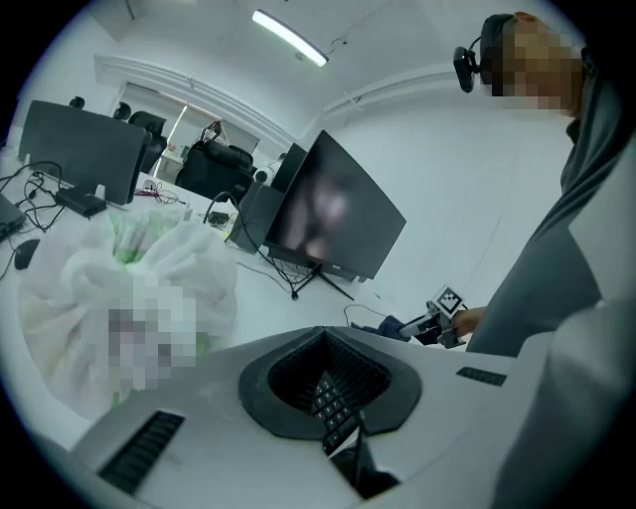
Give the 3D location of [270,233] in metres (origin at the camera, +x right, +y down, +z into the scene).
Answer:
(-0.137, -0.056, 0.409)

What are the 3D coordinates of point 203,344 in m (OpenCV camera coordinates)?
(-0.138, 0.109, 0.136)

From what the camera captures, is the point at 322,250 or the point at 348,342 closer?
the point at 348,342

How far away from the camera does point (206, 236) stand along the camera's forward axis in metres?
0.20

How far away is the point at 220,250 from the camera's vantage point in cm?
23.5

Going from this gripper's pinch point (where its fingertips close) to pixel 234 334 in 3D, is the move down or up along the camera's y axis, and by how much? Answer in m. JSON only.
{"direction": "down", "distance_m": 0.097}

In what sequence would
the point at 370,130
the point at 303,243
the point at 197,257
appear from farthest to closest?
the point at 370,130 > the point at 303,243 > the point at 197,257

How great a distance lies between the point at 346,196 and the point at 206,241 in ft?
1.37

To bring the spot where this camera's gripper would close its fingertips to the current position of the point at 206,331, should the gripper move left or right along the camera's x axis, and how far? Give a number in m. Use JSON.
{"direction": "left", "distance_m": 0.139}

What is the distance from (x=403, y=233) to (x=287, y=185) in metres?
0.96

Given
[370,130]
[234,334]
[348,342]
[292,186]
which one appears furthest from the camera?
[370,130]

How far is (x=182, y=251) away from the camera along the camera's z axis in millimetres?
130

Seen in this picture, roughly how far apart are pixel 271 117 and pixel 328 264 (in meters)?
2.97

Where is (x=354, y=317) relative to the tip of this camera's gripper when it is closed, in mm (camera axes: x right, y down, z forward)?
(127, 197, 437)

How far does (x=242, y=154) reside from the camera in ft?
3.89

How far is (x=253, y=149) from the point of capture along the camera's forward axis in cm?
257.5

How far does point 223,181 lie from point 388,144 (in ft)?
6.03

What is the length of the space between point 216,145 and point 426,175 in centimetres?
186.1

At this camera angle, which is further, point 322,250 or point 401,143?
point 401,143

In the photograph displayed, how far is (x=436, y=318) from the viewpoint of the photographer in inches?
11.85

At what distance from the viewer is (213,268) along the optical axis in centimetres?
18.1

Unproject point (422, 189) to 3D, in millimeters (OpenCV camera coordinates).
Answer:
(855, -527, 1044)

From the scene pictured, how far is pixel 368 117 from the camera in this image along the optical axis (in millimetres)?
1884

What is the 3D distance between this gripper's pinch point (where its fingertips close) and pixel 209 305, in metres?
0.15

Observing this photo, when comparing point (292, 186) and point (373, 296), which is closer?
point (292, 186)

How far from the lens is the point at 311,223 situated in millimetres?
459

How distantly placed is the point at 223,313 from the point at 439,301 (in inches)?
18.00
